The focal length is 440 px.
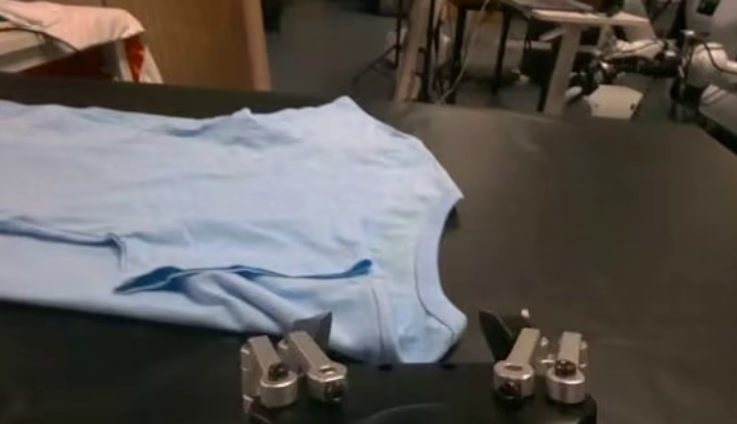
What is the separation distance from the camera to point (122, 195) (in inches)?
14.91

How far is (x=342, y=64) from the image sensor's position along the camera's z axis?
3.77 metres

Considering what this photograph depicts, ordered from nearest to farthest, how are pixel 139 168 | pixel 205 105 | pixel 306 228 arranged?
1. pixel 306 228
2. pixel 139 168
3. pixel 205 105

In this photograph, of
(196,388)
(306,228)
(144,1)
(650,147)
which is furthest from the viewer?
(144,1)

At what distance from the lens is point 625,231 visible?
0.36 m

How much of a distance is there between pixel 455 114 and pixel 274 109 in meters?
0.24

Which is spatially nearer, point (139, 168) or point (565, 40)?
point (139, 168)

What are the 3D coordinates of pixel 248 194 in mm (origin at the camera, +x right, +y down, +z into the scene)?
(-106, -16, 390)

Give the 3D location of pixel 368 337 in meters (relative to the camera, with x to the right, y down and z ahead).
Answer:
(0.000, 0.073, 0.254)

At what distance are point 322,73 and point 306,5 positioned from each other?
310.2 cm

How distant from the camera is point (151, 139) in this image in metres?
0.48

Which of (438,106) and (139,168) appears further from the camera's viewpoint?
(438,106)

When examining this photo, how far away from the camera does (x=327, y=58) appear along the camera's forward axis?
3906mm

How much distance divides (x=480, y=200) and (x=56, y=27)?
1.04m

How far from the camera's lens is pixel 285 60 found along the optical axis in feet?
12.57

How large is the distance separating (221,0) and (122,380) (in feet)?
6.26

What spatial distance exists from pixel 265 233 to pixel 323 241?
0.149 feet

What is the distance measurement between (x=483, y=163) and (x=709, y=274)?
0.22 meters

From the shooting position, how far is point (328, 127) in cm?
51.1

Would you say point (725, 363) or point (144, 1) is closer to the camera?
point (725, 363)

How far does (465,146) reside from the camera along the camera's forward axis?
1.628 feet

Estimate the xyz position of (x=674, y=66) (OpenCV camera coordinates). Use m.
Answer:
(0.864, -0.409, 1.189)

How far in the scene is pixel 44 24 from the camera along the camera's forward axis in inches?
37.15
